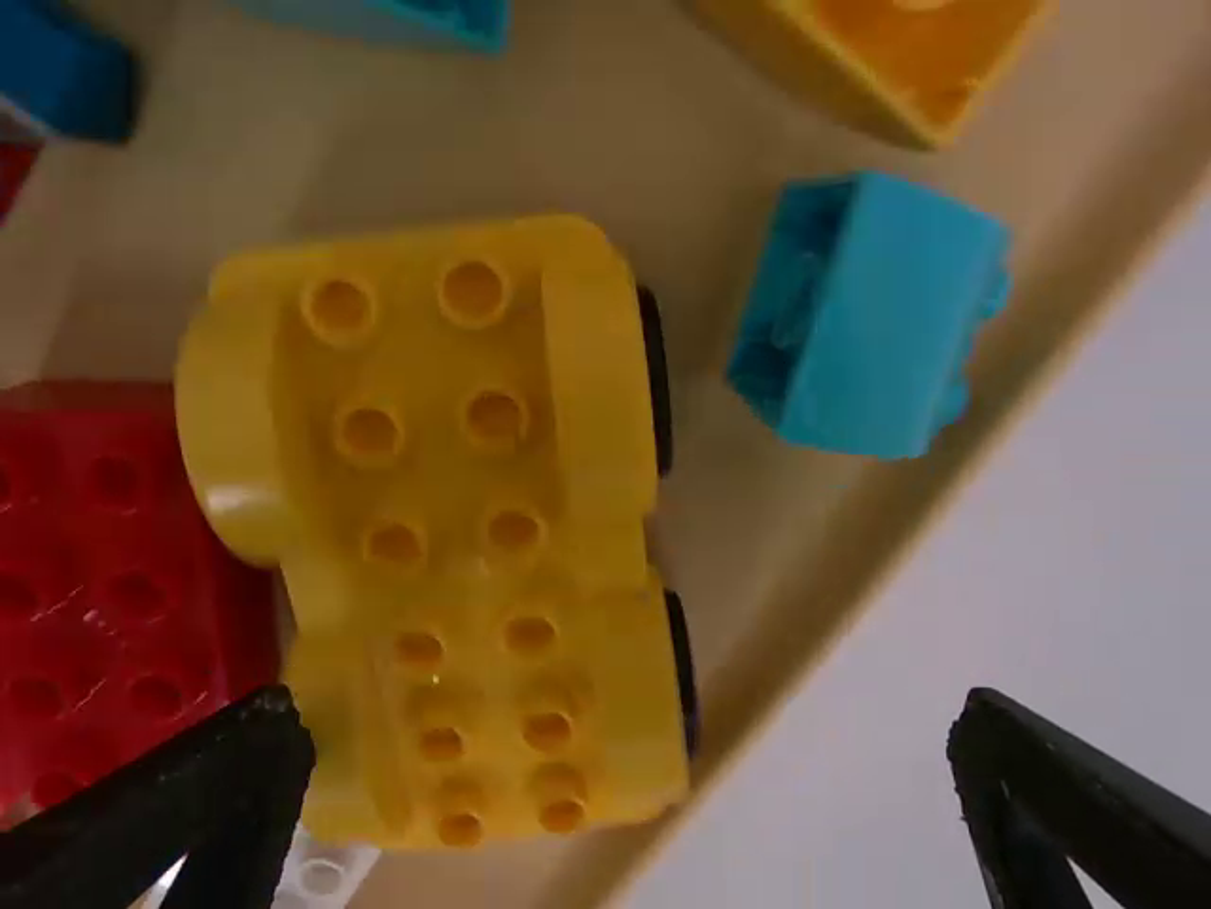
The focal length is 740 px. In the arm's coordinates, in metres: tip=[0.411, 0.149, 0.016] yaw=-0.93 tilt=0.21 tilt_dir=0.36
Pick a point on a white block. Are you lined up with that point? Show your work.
White block: pixel (326, 875)
Spot straight below the gripper: (621, 694)
Offset right in the picture ~ -0.054 m
Offset up in the picture ~ -0.051 m
Picture right, in the arm's axes = (cos(yaw), sin(yaw)) = (cos(-0.93), sin(-0.93)) = (0.598, -0.802)
Picture up, in the arm's axes = (-sin(yaw), cos(yaw)) = (0.802, 0.598)
Move = offset right * picture right + offset up * picture up = -0.054 * (0.598, -0.802) + (-0.051) * (0.802, 0.598) = (-0.073, 0.013) m
Goal = tip + move = (0.411, 0.149) + (-0.073, 0.013) = (0.338, 0.162) m
Distance to move = sqrt((-0.073)**2 + 0.013**2) = 0.074 m
Lined up (within 0.02 m)? 0.074 >= 0.02, so no
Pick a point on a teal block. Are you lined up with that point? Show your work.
Teal block: pixel (880, 313)
Spot straight below the gripper: (621, 694)
Offset right in the picture ~ 0.031 m
Offset up in the picture ~ 0.052 m
Picture right, in the arm's axes = (cos(yaw), sin(yaw)) = (cos(-0.93), sin(-0.93)) = (0.598, -0.802)
Picture up, in the arm's axes = (-sin(yaw), cos(yaw)) = (0.802, 0.598)
Move = offset right * picture right + offset up * picture up = 0.031 * (0.598, -0.802) + 0.052 * (0.802, 0.598) = (0.060, 0.006) m
Goal = tip + move = (0.411, 0.149) + (0.060, 0.006) = (0.471, 0.155) m
Distance to move = sqrt(0.060**2 + 0.006**2) = 0.060 m
Lined up (within 0.02 m)? 0.060 >= 0.02, so no
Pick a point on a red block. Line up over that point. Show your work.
Red block: pixel (114, 569)
Spot straight below the gripper: (621, 694)
Offset right in the picture ~ -0.070 m
Offset up in the picture ~ 0.018 m
Picture right, in the arm's axes = (cos(yaw), sin(yaw)) = (cos(-0.93), sin(-0.93)) = (0.598, -0.802)
Picture up, in the arm's axes = (-sin(yaw), cos(yaw)) = (0.802, 0.598)
Move = offset right * picture right + offset up * picture up = -0.070 * (0.598, -0.802) + 0.018 * (0.802, 0.598) = (-0.027, 0.067) m
Goal = tip + move = (0.411, 0.149) + (-0.027, 0.067) = (0.384, 0.216) m
Distance to move = sqrt((-0.027)**2 + 0.067**2) = 0.072 m
Lined up already (within 0.02 m)? 0.072 >= 0.02, so no
